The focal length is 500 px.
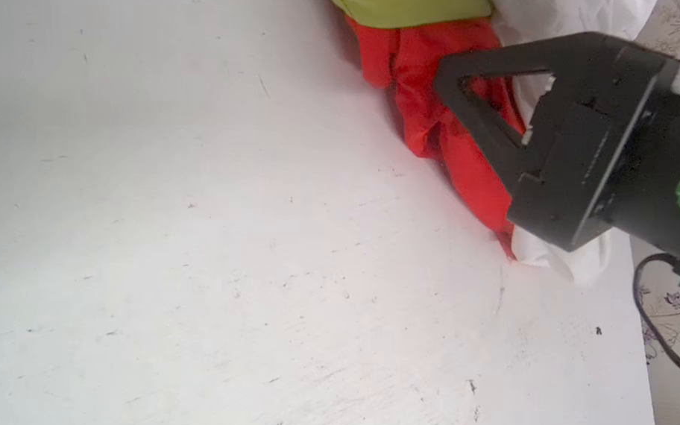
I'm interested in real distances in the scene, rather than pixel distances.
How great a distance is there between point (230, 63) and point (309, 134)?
4.9cm

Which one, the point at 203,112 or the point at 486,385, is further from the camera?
the point at 486,385

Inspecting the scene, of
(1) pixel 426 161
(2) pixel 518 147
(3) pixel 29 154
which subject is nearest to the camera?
(3) pixel 29 154

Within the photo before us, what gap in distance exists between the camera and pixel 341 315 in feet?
0.823

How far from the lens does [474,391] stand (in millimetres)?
323

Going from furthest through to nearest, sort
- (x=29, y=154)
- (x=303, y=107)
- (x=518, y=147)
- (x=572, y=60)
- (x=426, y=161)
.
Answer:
(x=426, y=161) > (x=303, y=107) > (x=518, y=147) > (x=572, y=60) > (x=29, y=154)

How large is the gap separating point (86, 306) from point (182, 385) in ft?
0.150

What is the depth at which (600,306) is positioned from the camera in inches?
19.19

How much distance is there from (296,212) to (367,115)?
75 millimetres

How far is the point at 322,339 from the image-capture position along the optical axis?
240 mm

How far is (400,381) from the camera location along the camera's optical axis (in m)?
0.274

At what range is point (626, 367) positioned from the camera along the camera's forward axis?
0.519 meters

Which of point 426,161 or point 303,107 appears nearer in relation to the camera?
point 303,107

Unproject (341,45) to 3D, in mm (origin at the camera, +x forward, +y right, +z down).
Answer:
(275, 1, -82)

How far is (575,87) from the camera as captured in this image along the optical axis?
0.637 ft

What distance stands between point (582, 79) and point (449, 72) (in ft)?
0.227

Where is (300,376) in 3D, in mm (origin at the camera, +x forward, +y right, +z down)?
(228, -19, 72)

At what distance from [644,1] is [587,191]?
298 millimetres

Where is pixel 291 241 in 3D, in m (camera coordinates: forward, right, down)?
(0.236, -0.023, 0.014)

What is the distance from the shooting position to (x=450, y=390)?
0.306 metres

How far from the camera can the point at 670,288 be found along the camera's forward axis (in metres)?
0.627

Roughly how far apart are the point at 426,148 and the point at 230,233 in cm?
13.8

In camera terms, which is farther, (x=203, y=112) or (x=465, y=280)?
(x=465, y=280)
